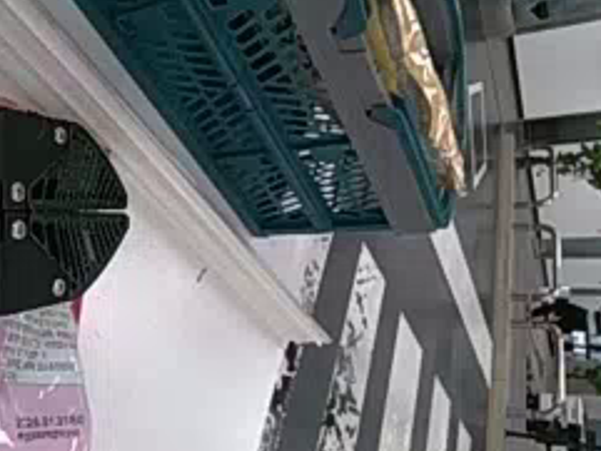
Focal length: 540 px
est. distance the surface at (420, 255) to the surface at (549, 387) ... 6.74 meters.
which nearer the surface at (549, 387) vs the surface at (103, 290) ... The surface at (103, 290).
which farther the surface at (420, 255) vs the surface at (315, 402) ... The surface at (420, 255).
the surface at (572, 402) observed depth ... 8.23 meters.
